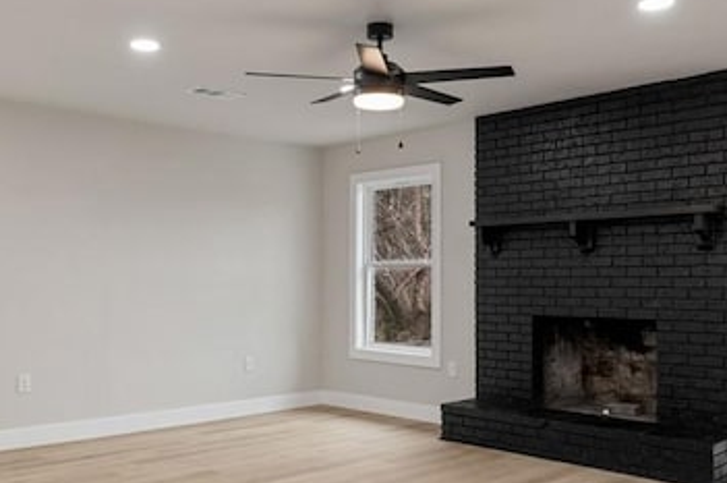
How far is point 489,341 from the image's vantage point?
621 cm

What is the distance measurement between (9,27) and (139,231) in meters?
2.55

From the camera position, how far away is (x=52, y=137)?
19.4 ft

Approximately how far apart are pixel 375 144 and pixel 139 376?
291 centimetres

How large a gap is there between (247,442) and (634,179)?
10.8ft

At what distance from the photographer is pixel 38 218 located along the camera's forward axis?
5.80m

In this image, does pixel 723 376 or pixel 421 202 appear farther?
pixel 421 202

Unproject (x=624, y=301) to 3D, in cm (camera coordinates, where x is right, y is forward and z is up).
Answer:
(176, 545, -41)

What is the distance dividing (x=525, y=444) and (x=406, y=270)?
225 cm

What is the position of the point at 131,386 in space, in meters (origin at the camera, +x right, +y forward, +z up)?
(-1.85, 6.23, -1.16)

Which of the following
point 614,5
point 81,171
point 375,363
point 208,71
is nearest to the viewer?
point 614,5

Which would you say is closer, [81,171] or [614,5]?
[614,5]

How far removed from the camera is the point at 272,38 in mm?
4244

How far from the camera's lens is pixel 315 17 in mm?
3917

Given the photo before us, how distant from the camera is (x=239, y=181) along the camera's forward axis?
23.3ft

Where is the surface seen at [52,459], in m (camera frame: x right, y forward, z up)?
(-2.09, 5.20, -1.46)

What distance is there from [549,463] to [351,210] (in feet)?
10.5

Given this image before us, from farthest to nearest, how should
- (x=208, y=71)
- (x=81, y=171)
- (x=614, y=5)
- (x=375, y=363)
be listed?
(x=375, y=363), (x=81, y=171), (x=208, y=71), (x=614, y=5)

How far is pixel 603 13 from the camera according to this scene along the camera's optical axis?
3.93 m

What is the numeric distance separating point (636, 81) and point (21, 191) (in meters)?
4.33

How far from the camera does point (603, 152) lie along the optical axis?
5564 millimetres

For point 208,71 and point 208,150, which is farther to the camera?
point 208,150

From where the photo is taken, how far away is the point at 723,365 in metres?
4.95
